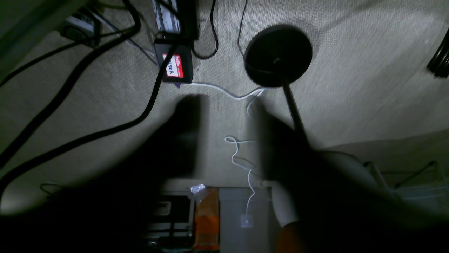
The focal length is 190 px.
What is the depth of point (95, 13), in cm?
52.7
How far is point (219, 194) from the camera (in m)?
1.554
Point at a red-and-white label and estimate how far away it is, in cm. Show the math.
Pixel: (175, 72)
Edge pixels: (175, 54), (175, 76)
Apparent size = 76 - 54 = 22 px
Physical size ≈ 6.6 cm
Depth = focal length * physical size / apparent size = 190 * 6.6 / 22 = 57.0 cm
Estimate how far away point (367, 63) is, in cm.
66.7
